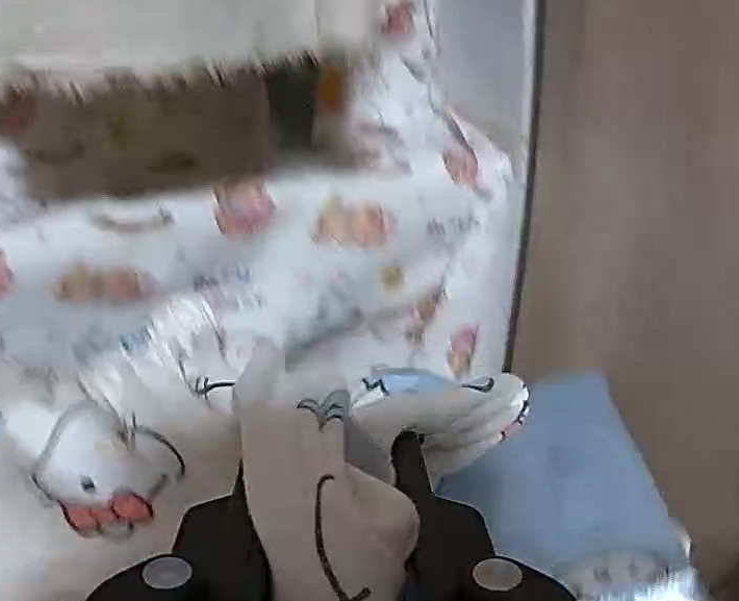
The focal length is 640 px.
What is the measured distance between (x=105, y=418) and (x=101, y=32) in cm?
13.7

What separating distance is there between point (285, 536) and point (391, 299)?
269 millimetres

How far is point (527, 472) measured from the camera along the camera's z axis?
6.17 inches

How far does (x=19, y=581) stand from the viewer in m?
0.09

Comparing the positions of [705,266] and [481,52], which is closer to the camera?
[705,266]

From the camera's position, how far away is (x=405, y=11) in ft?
1.26

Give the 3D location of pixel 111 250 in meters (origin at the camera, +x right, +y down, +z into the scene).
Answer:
(-0.118, -0.023, 0.278)

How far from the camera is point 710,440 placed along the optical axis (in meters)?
0.27

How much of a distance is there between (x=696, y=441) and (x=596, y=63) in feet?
0.61

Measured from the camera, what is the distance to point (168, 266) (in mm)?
292

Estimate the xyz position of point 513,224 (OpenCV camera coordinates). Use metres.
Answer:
(0.085, -0.044, 0.368)

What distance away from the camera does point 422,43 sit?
397 millimetres

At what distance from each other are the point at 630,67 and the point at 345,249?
16.8 cm

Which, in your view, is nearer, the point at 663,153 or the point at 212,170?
the point at 663,153

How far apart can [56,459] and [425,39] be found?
0.36 m

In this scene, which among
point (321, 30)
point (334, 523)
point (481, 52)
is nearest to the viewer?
point (334, 523)

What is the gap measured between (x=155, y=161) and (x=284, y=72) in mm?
91

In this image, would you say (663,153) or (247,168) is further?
(247,168)

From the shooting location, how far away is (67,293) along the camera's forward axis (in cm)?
27.7

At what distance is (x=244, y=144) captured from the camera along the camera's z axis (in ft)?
1.04

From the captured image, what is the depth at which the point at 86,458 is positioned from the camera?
4.71 inches

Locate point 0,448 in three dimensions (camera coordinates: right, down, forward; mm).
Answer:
(-76, 31, 115)

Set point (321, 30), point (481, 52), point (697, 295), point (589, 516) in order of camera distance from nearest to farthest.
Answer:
1. point (589, 516)
2. point (321, 30)
3. point (697, 295)
4. point (481, 52)
